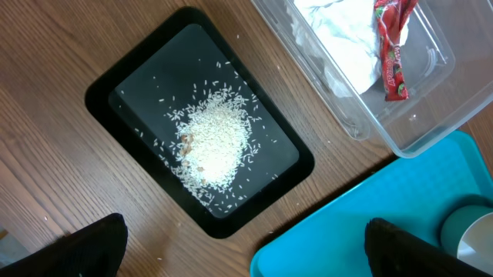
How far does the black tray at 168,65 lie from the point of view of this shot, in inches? That's 13.4 inches.
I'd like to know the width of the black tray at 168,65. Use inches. My estimate is 8.0 inches.
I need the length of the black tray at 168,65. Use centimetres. Estimated 29.7 centimetres.
